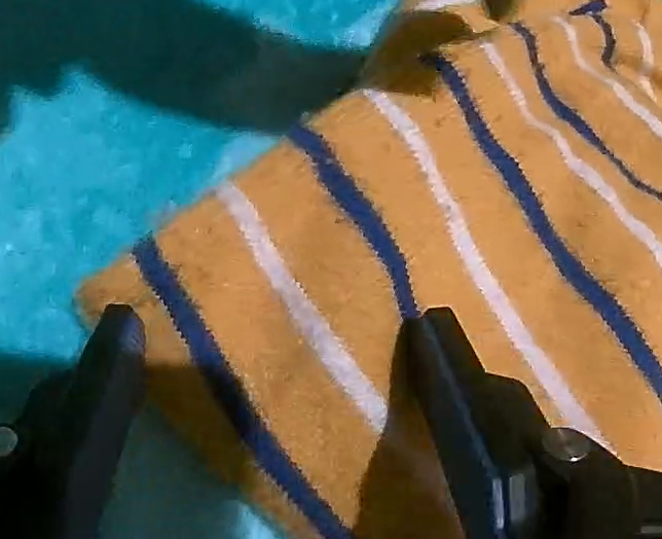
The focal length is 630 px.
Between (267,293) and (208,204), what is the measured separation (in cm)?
2.2

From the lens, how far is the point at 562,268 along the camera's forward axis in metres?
0.136

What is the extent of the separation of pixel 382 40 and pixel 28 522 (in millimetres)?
138

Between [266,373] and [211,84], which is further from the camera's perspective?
[211,84]

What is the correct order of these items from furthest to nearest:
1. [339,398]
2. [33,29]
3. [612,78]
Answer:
1. [612,78]
2. [33,29]
3. [339,398]

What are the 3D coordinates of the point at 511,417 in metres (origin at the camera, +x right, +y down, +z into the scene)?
(0.026, 0.022, 0.089)

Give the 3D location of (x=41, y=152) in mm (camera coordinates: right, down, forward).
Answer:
(-67, -25, 133)

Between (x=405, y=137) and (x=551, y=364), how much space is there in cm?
5.9

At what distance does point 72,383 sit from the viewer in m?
0.091

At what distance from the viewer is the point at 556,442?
0.082m

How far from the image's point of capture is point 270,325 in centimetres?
12.1

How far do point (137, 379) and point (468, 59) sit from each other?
109 mm

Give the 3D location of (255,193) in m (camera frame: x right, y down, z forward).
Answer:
(-0.015, -0.015, 0.128)

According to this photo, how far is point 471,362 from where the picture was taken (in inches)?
4.03

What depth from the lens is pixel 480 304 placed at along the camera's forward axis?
0.129 m

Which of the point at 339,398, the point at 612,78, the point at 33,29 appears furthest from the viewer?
the point at 612,78

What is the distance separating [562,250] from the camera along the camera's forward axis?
0.453 ft

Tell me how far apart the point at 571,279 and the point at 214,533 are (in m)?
0.093

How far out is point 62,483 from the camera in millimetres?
73

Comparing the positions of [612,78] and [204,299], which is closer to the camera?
[204,299]

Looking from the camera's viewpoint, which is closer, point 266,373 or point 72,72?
point 266,373

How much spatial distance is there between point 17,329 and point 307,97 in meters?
0.096

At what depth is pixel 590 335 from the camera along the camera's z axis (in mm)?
130
